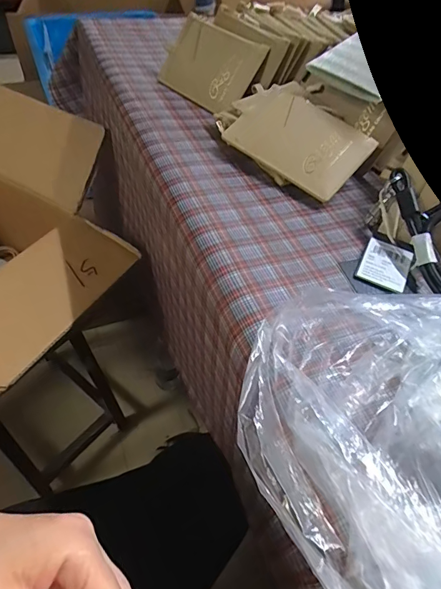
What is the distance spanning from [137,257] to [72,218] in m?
0.10

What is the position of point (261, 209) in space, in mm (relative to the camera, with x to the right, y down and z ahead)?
(32, -66, 307)

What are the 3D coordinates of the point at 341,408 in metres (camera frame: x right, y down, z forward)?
(0.059, 0.055, 0.191)

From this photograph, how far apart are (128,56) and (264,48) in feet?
0.60

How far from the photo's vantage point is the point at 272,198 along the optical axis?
0.32 metres

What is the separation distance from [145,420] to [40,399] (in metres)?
0.25

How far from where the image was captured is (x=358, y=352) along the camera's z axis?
224mm

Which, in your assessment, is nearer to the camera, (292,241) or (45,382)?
(292,241)

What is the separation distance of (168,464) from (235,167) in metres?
0.46

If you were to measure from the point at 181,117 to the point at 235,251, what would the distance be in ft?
0.66

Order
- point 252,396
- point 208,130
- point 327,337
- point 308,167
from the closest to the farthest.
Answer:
point 252,396 → point 327,337 → point 308,167 → point 208,130

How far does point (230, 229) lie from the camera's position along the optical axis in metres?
0.28

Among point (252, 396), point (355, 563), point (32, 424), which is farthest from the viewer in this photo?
point (32, 424)

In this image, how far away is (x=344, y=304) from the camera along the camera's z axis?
9.65 inches

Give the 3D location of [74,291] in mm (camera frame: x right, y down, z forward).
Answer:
(-154, -4, 417)

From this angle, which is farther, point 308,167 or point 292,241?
point 308,167

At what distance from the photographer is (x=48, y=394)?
91.7 centimetres

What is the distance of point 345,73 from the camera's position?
327 millimetres

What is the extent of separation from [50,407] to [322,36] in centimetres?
87.3

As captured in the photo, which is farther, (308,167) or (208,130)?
(208,130)

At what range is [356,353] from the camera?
22.3 cm

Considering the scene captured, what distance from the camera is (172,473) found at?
0.59 metres

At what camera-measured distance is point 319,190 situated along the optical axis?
31.3 cm
